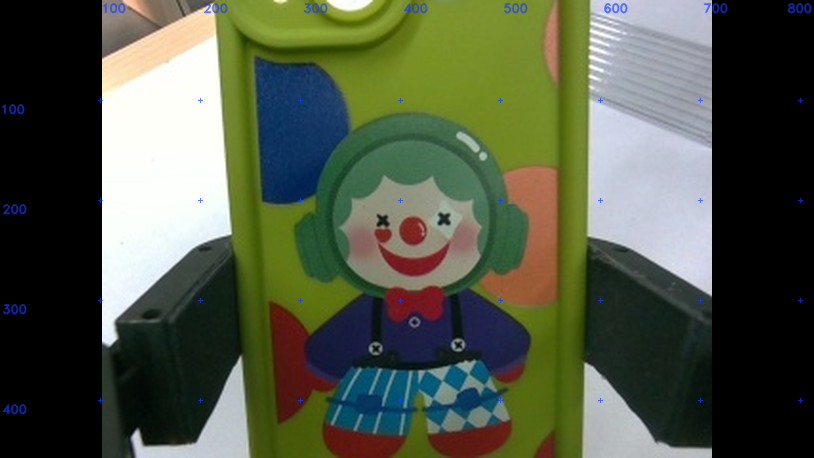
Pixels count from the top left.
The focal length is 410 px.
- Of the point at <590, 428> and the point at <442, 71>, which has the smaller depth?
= point at <442, 71>
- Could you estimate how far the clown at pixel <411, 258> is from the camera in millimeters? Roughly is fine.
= 76
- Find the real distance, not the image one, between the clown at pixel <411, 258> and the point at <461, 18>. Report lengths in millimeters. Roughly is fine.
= 43
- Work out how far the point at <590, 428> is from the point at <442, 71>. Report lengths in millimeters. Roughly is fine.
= 155
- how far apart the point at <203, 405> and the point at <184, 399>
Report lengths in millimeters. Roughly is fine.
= 7
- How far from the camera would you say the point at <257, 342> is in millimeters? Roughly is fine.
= 75
